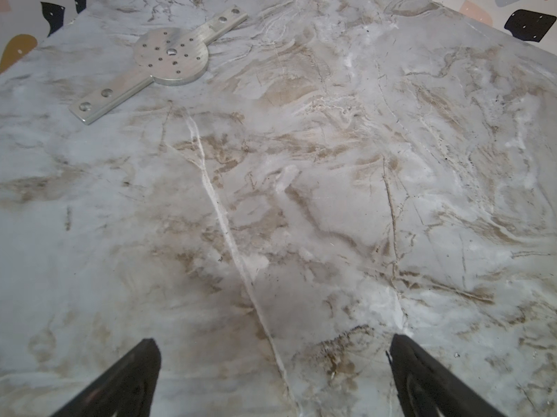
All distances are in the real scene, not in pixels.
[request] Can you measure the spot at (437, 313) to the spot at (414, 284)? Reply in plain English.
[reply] Around 0.024 m, point to point.
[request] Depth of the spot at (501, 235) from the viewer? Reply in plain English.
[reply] 0.211 m, roughly.
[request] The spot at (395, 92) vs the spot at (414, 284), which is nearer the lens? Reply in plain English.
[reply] The spot at (414, 284) is closer.
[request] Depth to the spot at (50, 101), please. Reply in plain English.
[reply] Roughly 0.198 m from the viewpoint.
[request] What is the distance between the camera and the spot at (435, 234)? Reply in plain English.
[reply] Estimated at 0.201 m.
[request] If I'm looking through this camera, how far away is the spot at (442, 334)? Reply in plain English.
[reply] I'd say 0.169 m.
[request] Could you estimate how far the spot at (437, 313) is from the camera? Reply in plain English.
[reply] Close to 0.175 m.
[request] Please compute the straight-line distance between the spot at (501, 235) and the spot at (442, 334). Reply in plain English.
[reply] I'd say 0.109 m.
